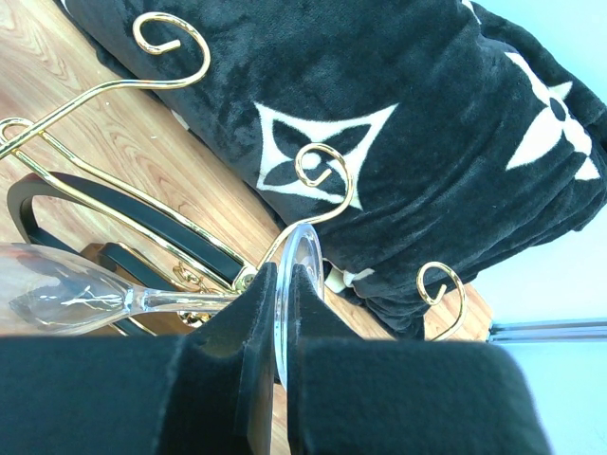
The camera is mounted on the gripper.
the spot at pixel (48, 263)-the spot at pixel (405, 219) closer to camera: The spot at pixel (48, 263).
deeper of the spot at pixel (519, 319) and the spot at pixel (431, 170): The spot at pixel (519, 319).
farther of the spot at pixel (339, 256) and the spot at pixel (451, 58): The spot at pixel (339, 256).
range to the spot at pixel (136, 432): 1.1 inches.
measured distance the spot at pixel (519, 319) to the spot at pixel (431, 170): 22.9 inches.
